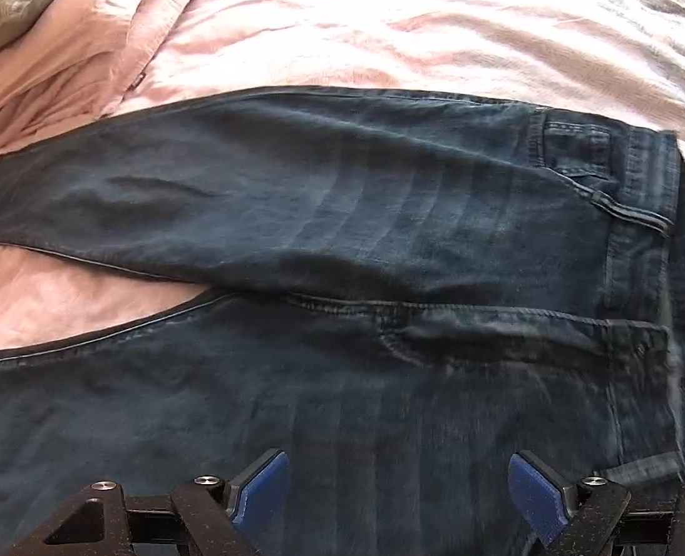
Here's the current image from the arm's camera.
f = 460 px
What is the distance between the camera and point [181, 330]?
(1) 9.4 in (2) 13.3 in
2
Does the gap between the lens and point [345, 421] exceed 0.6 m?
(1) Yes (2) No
2
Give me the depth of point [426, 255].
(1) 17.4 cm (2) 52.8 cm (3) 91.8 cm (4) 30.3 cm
4
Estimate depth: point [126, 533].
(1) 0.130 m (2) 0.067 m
2
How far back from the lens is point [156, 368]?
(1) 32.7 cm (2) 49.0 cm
1
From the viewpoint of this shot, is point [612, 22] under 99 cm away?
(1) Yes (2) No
1
